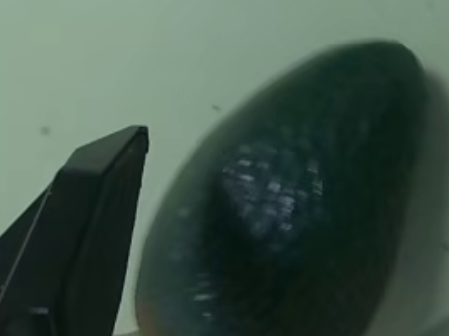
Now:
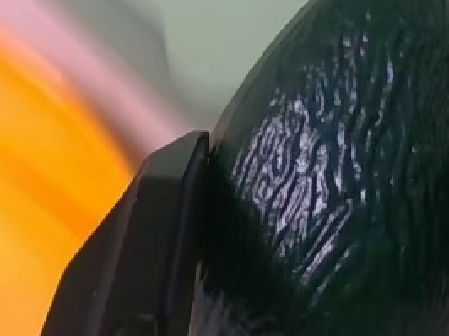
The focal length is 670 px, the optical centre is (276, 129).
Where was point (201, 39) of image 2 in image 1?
hidden
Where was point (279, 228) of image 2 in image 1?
moved
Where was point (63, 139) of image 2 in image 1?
out of view
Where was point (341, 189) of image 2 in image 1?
moved
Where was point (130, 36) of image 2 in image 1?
hidden
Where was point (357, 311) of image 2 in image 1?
moved
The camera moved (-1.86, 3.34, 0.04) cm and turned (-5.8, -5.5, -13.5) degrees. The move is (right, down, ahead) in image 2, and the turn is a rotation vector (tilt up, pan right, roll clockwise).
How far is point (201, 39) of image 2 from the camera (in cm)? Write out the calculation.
In image 1: hidden, so can't triangulate
Depth by eye: about 21.5 cm
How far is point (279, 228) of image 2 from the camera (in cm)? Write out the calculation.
In image 1: it moved, so can't triangulate
Depth by eye: about 10.8 cm
